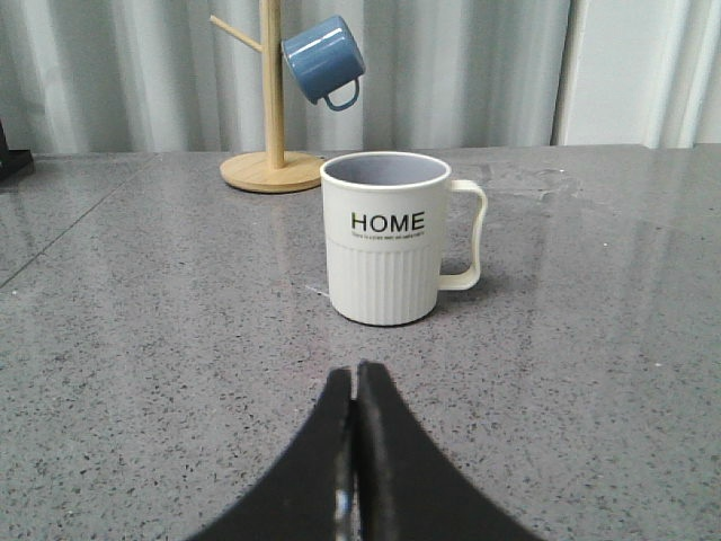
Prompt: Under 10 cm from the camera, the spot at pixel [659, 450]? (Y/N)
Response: N

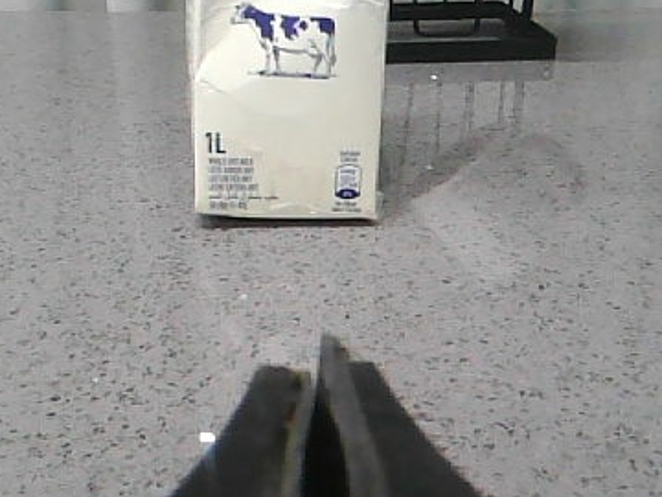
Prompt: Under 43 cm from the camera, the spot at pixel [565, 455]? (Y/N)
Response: Y

